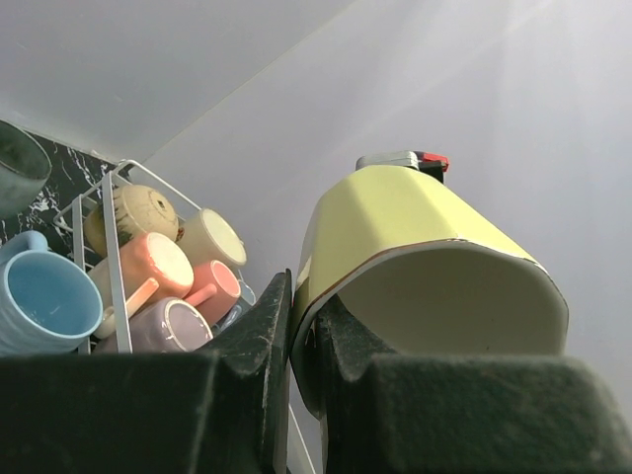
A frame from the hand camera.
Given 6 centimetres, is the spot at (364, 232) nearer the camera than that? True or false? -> false
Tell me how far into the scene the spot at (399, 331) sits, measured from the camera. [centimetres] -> 15.4 centimetres
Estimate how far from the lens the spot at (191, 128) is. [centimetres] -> 82.0 centimetres
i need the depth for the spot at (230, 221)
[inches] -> 30.0 inches
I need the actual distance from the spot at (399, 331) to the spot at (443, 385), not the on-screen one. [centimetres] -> 12.6 centimetres
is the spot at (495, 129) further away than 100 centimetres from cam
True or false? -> false
